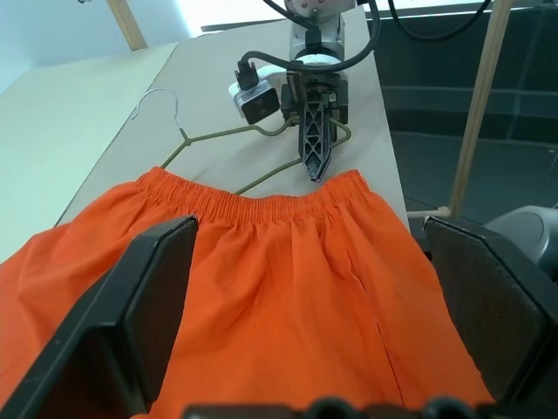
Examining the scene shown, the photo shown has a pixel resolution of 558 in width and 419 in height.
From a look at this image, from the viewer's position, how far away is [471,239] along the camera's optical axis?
0.08 metres

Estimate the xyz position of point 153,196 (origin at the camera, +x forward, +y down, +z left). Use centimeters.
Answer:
(35.4, -1.0, 12.8)

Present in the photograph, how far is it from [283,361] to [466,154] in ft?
2.64

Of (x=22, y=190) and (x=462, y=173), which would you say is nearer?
(x=22, y=190)

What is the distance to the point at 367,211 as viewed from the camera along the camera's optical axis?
298 millimetres

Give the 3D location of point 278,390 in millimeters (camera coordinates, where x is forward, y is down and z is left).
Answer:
(227, 122, 0)

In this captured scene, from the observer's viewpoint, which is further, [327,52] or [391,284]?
[327,52]

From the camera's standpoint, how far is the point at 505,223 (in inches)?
16.25

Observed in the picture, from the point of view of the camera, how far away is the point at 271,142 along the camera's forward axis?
422 mm

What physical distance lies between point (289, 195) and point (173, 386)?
187 millimetres

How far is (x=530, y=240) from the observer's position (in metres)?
0.37

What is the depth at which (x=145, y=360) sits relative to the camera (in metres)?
0.07

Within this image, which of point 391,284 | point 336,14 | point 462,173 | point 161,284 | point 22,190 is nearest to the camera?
point 161,284

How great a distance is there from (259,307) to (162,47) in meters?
0.62

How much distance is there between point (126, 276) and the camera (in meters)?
0.07

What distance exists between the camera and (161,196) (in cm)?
35.2

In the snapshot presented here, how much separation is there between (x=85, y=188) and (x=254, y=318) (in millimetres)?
308
